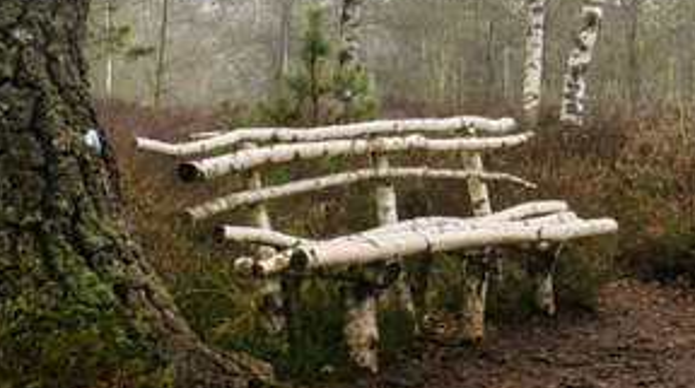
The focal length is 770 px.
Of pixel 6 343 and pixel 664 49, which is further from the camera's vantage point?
pixel 664 49

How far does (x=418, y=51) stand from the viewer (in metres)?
20.6

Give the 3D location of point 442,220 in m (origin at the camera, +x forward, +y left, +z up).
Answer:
(4.35, -0.55, -0.15)

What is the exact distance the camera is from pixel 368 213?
577 cm

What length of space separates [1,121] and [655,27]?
16.4 m

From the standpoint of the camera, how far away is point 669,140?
24.7ft

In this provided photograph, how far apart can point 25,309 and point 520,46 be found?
52.8 feet

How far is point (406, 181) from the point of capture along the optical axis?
645cm

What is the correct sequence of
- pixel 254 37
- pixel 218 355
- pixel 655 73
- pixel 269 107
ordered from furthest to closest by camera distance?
1. pixel 254 37
2. pixel 655 73
3. pixel 269 107
4. pixel 218 355

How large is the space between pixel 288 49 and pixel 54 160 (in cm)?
2153

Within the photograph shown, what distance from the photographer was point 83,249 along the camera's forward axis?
322 cm

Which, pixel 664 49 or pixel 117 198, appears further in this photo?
pixel 664 49

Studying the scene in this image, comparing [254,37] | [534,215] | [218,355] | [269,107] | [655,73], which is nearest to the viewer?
[218,355]

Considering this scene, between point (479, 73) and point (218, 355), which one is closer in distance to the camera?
point (218, 355)

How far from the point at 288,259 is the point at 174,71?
76.8ft

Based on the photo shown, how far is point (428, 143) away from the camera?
4297 millimetres

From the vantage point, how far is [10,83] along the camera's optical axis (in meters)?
3.24

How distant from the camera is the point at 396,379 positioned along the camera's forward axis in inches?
143

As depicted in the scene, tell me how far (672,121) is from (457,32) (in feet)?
30.6

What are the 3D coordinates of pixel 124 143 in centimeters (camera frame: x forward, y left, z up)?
(835, 226, 54)

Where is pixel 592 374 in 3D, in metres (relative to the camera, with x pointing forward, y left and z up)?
(3.76, -1.23, -0.91)

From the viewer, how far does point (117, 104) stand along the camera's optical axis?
40.1 feet

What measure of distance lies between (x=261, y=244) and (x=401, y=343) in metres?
0.85
